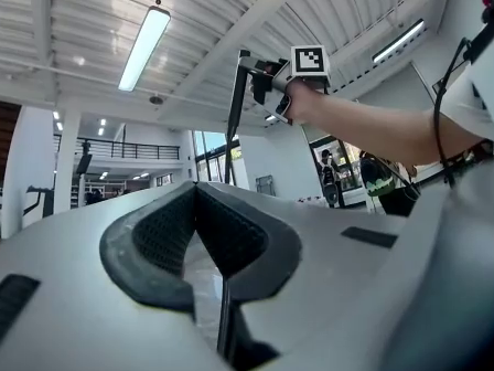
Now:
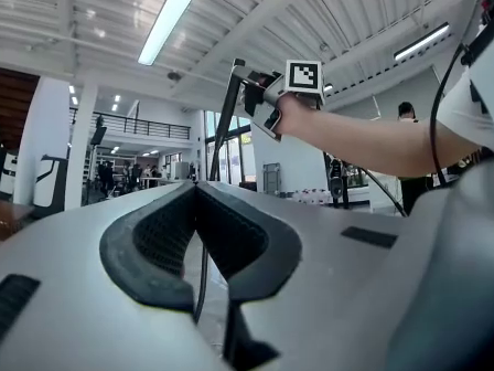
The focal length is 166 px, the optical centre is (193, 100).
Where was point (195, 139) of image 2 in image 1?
[185, 158]
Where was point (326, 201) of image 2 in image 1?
[323, 206]
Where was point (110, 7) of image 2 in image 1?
[88, 35]
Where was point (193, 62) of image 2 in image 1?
[175, 84]
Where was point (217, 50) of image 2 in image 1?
[198, 71]
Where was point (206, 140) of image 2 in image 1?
[196, 159]
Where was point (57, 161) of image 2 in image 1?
[43, 193]
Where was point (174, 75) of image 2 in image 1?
[156, 99]
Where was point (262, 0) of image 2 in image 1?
[238, 20]
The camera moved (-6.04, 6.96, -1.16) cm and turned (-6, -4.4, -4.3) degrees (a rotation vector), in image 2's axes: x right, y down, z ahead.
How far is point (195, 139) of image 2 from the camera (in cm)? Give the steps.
Match in image 1: (185, 158)
Lens distortion: small
With the camera's turn undone = (185, 158) rotated by (6, 4.4, 4.3) degrees = (194, 139)
Disparity in x = 194 - 195 = -1 px, too small to triangulate
Depth by eye ~ 591.3 cm
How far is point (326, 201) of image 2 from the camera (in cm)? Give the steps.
Match in image 1: (323, 206)
Lens distortion: too large to triangulate
Depth by eye ~ 328.6 cm
